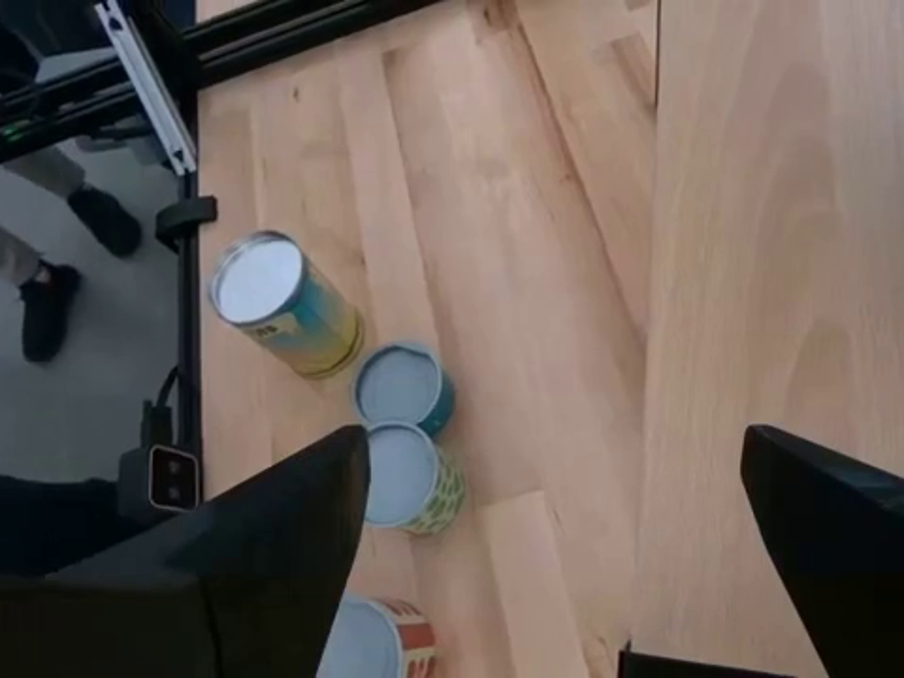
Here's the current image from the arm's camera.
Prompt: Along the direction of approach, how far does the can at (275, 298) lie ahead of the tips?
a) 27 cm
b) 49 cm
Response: a

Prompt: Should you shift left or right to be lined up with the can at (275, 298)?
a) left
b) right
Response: a

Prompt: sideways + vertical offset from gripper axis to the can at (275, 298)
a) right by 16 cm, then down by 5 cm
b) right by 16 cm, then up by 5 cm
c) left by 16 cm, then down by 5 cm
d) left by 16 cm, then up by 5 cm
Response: c

